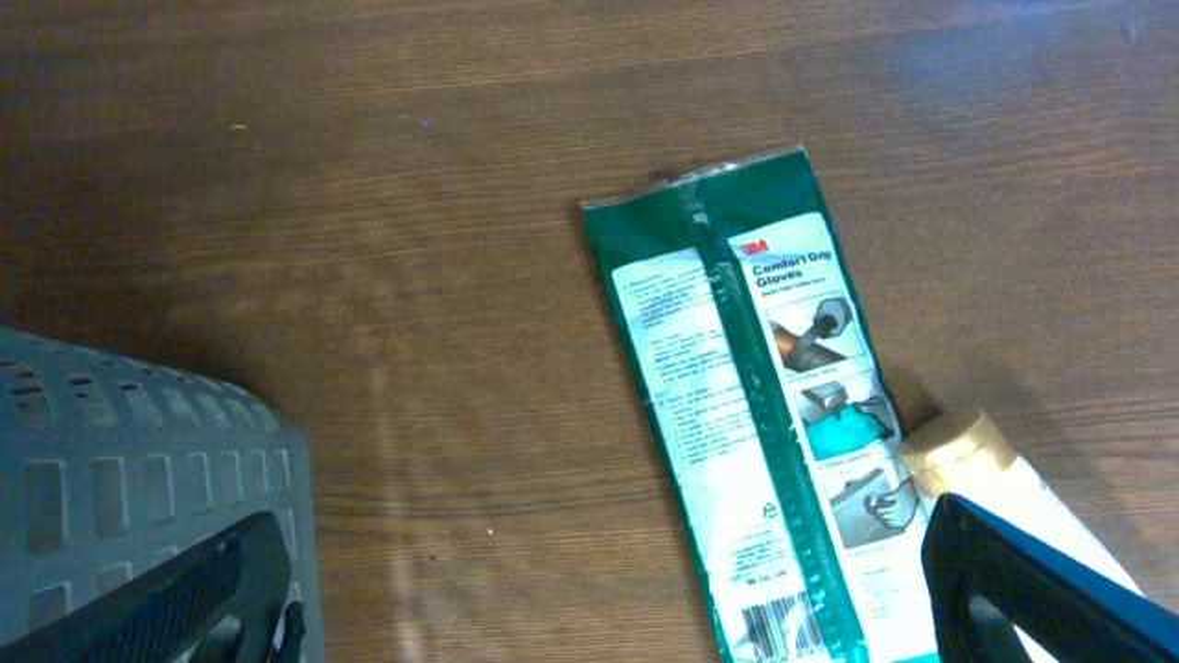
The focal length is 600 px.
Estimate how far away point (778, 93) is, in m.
0.372
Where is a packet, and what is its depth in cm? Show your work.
Position in the image: (739, 315)
Opposite edges: (665, 461), (886, 391)
Size in pixels = √((886 − 665)² + (461 − 391)²) = 232 px
True size ≈ 12.8 cm
Distance = focal length × true size / size in pixels = 600 × 12.8 / 232 = 33.1 cm
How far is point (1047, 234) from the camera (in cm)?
34.7
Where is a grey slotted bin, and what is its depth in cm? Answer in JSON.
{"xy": [150, 453], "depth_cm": 21.6}
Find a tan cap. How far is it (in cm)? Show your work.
Position in the image: (955, 450)
Opposite edges: (909, 467), (1000, 432)
Size in pixels = √((1000 − 909)² + (467 − 432)²) = 97 px
True size ≈ 4.7 cm
Distance = focal length × true size / size in pixels = 600 × 4.7 / 97 = 29.1 cm
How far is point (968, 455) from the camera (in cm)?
29.3
